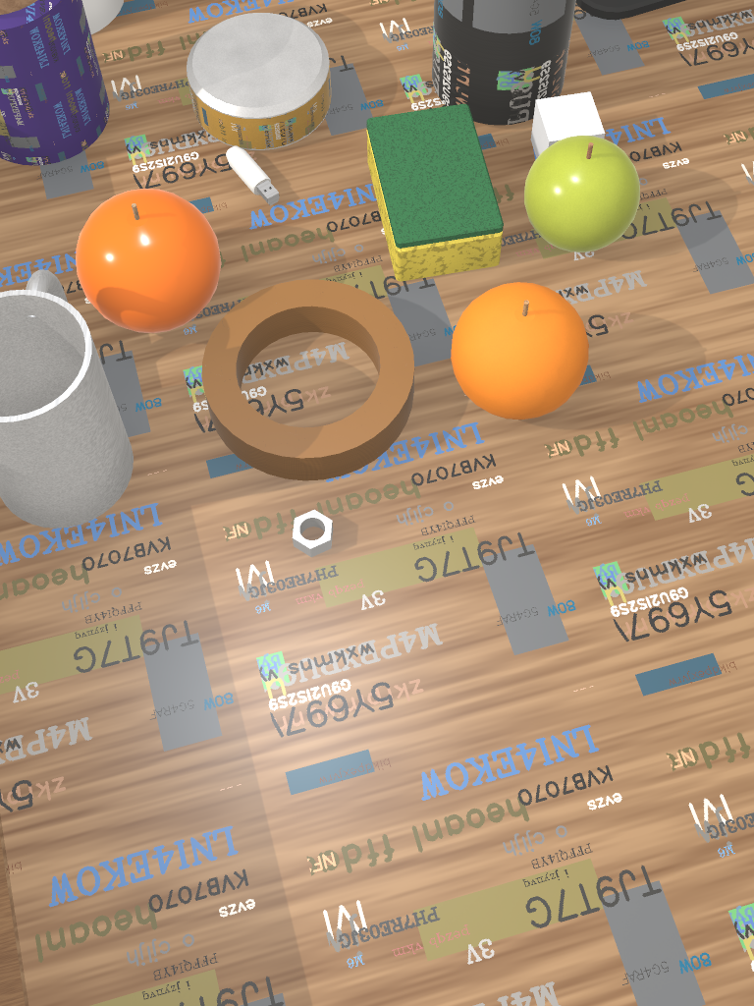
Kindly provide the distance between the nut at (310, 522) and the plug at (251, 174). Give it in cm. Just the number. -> 22.8
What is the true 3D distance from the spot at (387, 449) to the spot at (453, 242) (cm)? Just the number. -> 12.3
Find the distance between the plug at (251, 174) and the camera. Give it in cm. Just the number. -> 76.5
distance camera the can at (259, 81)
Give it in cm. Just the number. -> 76.7
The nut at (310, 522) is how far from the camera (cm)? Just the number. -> 66.6
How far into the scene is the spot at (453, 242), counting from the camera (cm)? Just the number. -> 71.8
